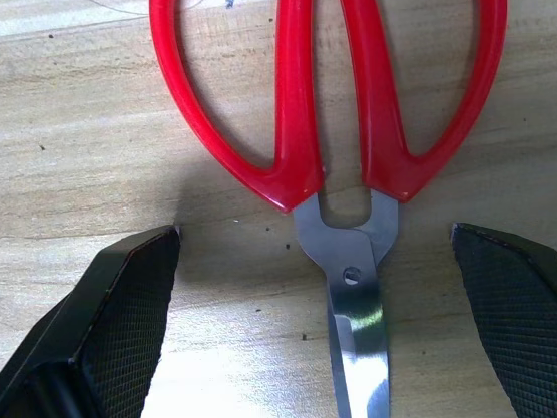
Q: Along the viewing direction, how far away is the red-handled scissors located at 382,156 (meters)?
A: 0.099 m
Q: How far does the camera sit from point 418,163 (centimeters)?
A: 9.9 cm
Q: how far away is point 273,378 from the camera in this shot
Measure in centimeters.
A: 10.6 cm
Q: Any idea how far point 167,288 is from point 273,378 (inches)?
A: 1.5 in
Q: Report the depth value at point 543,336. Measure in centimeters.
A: 6.7 cm
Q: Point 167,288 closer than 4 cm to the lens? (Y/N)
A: N
